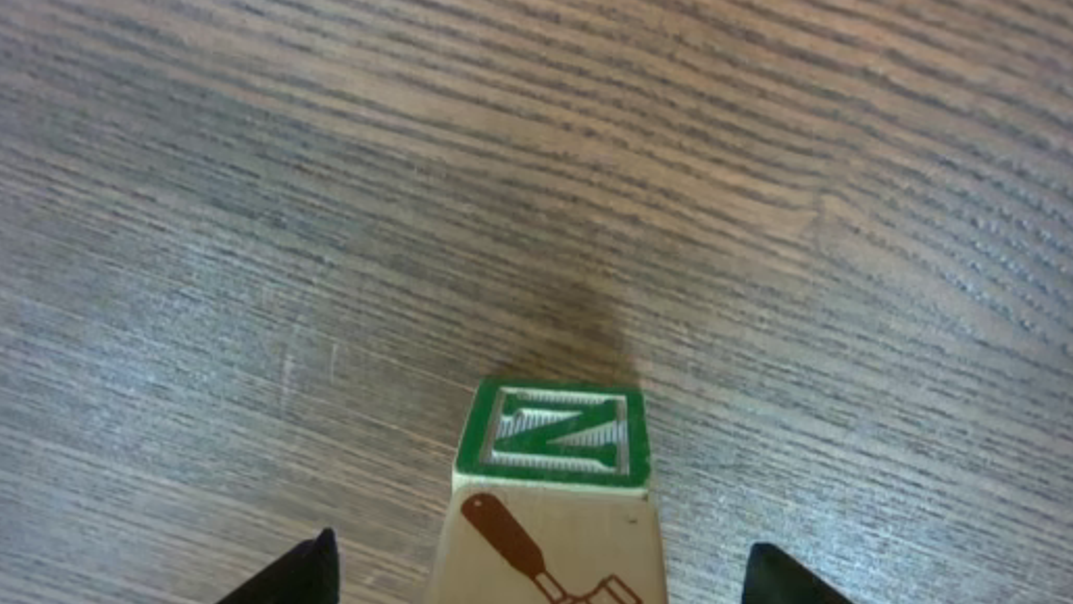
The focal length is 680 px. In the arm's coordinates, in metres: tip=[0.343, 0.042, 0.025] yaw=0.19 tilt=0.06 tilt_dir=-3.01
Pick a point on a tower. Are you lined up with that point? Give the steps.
Tower: pixel (551, 500)
Going straight down, the gripper lands at: (550, 430)
Error right in the picture ≈ 0.001 m
Error up in the picture ≈ 0.011 m, after correcting for the viewing angle (in raw pixels, the point is below the landing spot)
Picture right, in the arm's axes = (cos(yaw), sin(yaw)) = (cos(0.19), sin(0.19)) = (0.982, 0.189)
Picture up, in the arm's axes = (-sin(yaw), cos(yaw)) = (-0.189, 0.982)
Move = error right × picture right + error up × picture up = 0.001 × (0.982, 0.189) + 0.011 × (-0.189, 0.982) = (-0.001, 0.011) m
Target = tip + move = (0.343, 0.042) + (-0.001, 0.011) = (0.342, 0.053) m
Length of the move = √((-0.001)² + 0.011²) = 0.011 m
Lined up (within 0.02 m)? 0.011 < 0.02, so yes
